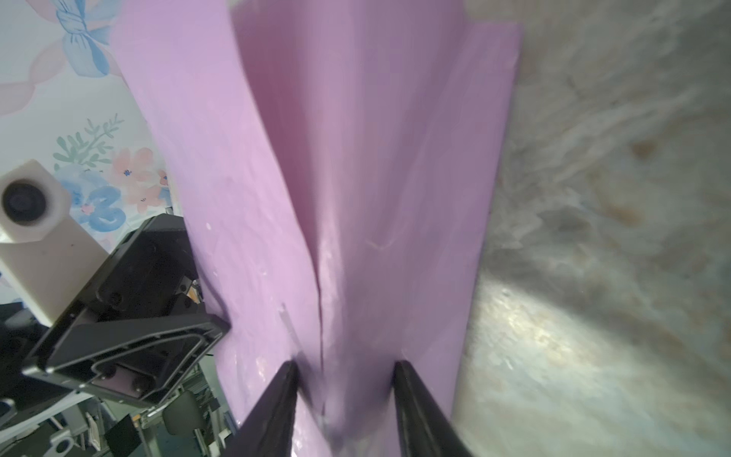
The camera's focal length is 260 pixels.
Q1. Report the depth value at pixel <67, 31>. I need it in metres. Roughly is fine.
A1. I'd say 0.40 m.

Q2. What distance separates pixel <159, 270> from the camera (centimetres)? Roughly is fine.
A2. 20 cm, roughly.

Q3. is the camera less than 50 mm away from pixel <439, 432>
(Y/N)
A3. N

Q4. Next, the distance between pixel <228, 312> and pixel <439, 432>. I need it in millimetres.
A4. About 117 mm apart.

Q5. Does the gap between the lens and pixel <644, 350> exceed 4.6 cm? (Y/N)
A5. Y

